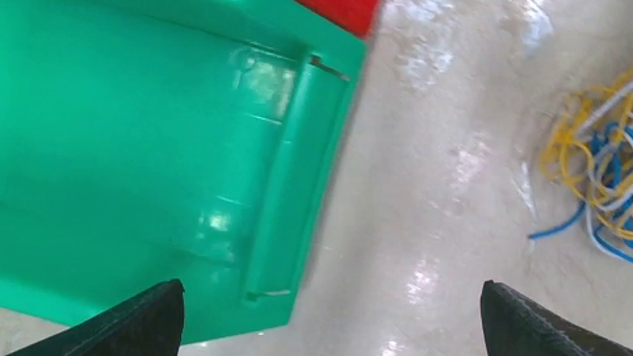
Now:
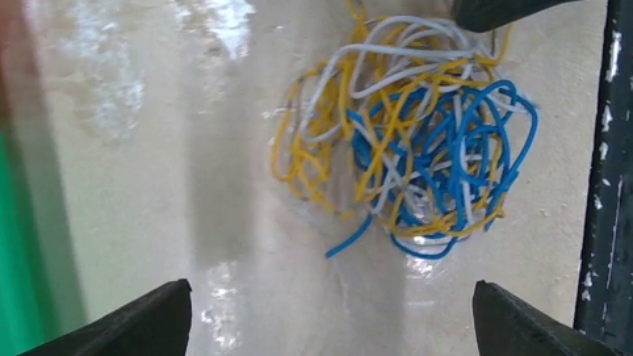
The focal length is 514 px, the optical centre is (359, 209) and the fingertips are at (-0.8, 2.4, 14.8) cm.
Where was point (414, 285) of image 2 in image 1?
[582, 287]
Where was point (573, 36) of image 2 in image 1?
out of view
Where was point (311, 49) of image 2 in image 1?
[582, 76]
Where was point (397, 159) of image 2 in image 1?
out of view
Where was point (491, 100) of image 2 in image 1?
out of view
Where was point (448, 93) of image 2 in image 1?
out of view
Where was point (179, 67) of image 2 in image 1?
[483, 53]
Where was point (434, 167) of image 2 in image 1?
out of view
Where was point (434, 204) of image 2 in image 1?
out of view
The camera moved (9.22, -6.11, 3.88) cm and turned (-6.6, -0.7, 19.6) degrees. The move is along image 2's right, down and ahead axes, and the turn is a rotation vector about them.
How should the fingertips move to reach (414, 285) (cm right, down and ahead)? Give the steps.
Same point in image 1: (582, 287)
Lens distortion: small
Without the rotation = (582, 287) rotated by (6.6, 0.7, -19.6) degrees = (592, 148)
Disparity in x = 592 - 414 = 178 px
Pixels from centre = 592 - 359 = 233 px
Depth = (focal length * move right - pixels from centre * move ahead) / disparity = (514 * 9.22 - 233 * 3.88) / 178 = (4739.08 - 904.04) / 178 = 3835.04 / 178 = 21.5 cm
Right of the camera = (x - centre x) * depth / focal length = (414 - 359) * 21.5 / 514 = 2.3 cm
Down from the camera = (y - centre y) * depth / focal length = (285 - 209) * 21.5 / 514 = 3.2 cm
From the fingertips = (right, down, depth) - fingertips = (2.3, 3.2, 21.5) - (-0.8, 2.4, 14.8) = (3.1, 0.8, 6.7) cm
Is that point where the fingertips would close? no
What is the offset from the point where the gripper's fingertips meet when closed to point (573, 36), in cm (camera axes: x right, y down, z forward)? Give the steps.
Same point in image 1: out of view, so can't triangulate
Depth: about 19.3 cm
Right of the camera = (x - centre x) * depth / focal length = (573 - 359) * 19.3 / 514 = 8.0 cm
Down from the camera = (y - centre y) * depth / focal length = (36 - 209) * 19.3 / 514 = -6.5 cm
From the fingertips = (right, down, depth) - fingertips = (8.0, -6.5, 19.3) - (-0.8, 2.4, 14.8) = (8.8, -8.9, 4.5) cm
Is that point where the fingertips would close? no
